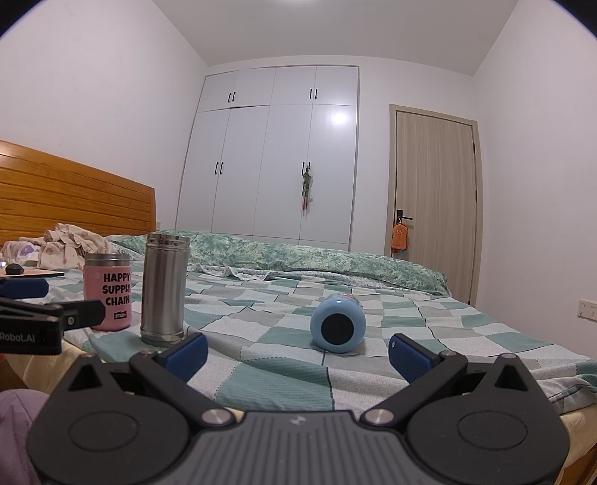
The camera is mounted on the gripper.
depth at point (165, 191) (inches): 91.9
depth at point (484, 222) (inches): 83.3
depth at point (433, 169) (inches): 85.8
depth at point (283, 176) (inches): 94.1
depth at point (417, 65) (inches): 84.2
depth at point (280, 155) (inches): 94.0
